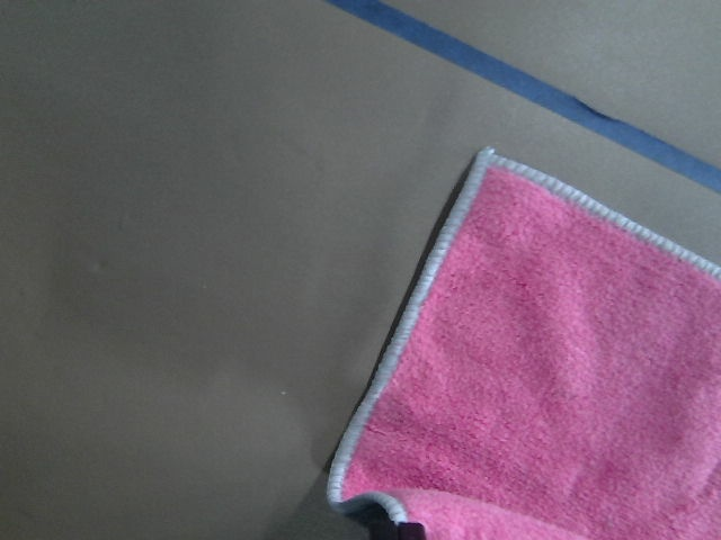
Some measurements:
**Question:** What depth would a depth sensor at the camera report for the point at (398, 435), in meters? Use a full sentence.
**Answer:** The point at (398, 435) lies at roughly 0.218 metres from the camera.

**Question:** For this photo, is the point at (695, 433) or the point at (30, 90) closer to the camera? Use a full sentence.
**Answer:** Comparing the point at (695, 433) with the point at (30, 90), the nearer to the camera is the point at (30, 90).

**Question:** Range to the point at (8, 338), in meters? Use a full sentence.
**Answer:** The camera sees the point at (8, 338) at a depth of 0.200 metres.

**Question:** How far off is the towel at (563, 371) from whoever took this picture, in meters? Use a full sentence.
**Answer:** The estimated depth of the towel at (563, 371) from the camera is 0.226 metres.

